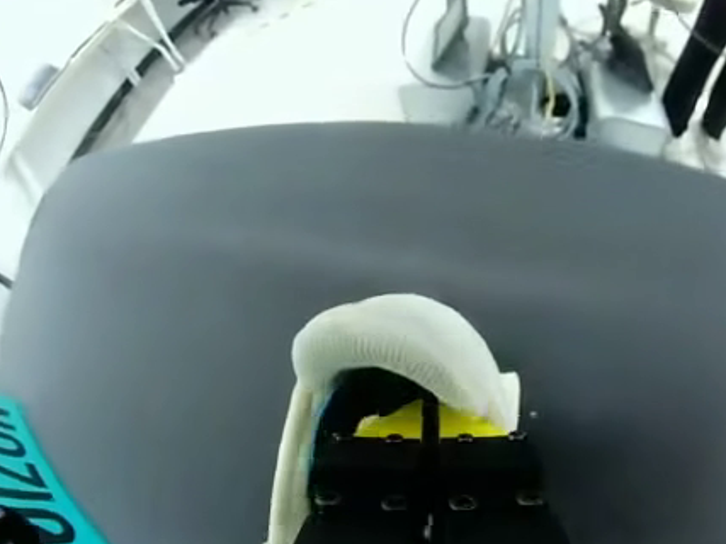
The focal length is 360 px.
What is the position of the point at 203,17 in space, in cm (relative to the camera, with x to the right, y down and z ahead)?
(-165.9, -231.8, 252.4)

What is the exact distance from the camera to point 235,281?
0.786 ft

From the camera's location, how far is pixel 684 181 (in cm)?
17.2

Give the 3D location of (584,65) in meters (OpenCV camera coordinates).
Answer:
(0.634, -0.635, 0.798)

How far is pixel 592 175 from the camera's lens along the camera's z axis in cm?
19.5

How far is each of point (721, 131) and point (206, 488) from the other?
1.656 m

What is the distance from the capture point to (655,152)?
27.92 inches

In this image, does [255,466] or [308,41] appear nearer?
[255,466]

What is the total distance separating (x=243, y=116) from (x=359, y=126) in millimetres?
1606

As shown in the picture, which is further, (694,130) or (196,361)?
(694,130)

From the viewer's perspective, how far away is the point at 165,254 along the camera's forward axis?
0.274 meters

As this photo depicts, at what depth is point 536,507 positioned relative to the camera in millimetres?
63

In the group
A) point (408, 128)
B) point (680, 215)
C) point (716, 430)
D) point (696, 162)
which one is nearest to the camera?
point (716, 430)

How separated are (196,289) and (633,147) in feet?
3.407

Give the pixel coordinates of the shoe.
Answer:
(391, 342)

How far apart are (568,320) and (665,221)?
10.1 centimetres

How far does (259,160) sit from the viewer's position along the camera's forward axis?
0.930 ft

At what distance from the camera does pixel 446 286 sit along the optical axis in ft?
0.643
